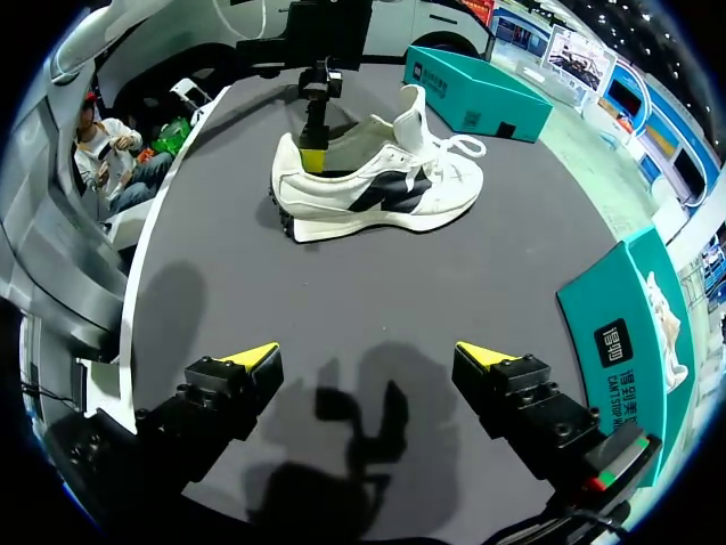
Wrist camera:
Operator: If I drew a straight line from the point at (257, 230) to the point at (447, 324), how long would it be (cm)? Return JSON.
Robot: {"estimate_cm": 26.7}
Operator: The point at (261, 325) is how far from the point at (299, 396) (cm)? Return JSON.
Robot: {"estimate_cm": 8.6}
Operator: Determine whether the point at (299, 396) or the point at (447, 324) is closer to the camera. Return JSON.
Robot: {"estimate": "point at (299, 396)"}
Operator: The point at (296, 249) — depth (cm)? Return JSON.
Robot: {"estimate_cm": 29.0}
